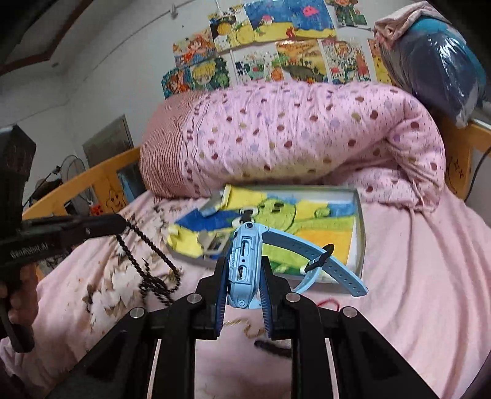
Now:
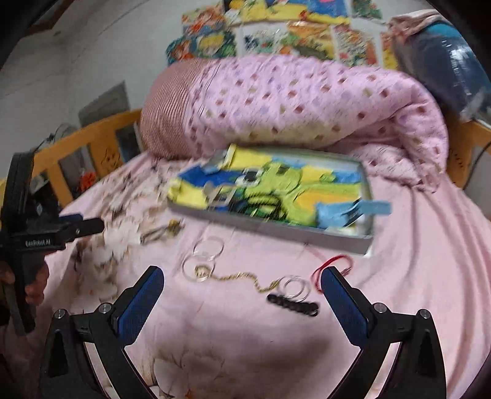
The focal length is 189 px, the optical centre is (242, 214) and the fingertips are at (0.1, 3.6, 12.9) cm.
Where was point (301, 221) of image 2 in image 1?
[292, 263]
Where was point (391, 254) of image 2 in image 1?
[383, 290]
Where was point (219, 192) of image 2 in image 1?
[214, 239]
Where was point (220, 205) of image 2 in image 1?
[214, 253]
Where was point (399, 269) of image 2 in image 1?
[389, 305]
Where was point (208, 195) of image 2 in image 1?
[202, 244]
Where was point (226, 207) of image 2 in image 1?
[221, 254]
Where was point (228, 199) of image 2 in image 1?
[221, 246]
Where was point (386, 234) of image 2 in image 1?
[379, 268]
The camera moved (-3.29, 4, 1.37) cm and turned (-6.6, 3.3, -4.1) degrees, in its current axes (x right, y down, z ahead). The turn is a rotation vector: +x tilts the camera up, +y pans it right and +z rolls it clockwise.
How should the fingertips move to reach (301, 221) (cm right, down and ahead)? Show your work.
Match in image 1: (292, 263)
Lens distortion: small
Corrected for the turn = (292, 263) rotated by (6.6, -3.3, 4.1) degrees = (277, 243)
Parallax in x = 277 - 301 = -24 px
Pixels from centre = 277 - 242 = 35 px
Depth = (focal length * move right - pixels from centre * move ahead) / parallax = (189 * (-3.29) - 35 * 1.37) / (-24) = (-621.81 - 47.95) / (-24) = -669.76 / (-24) = 27.9 cm
Right of the camera: about 9.1 cm
Down from the camera: about 1.1 cm
Offset = (right, down, depth) - fingertips = (9.1, 1.1, 27.9) - (0.1, 3.6, 12.9) = (9.0, -2.5, 15.0) cm
Between the fingers? no
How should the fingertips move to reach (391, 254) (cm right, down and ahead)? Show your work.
Match in image 1: (383, 290)
Lens distortion: too large to triangulate
Estimated depth: about 18.8 cm
Right of the camera: about 19.8 cm
Down from the camera: about 5.3 cm
Offset = (right, down, depth) - fingertips = (19.8, 5.3, 18.8) - (0.1, 3.6, 12.9) = (19.7, 1.7, 5.9) cm
Between the fingers? no
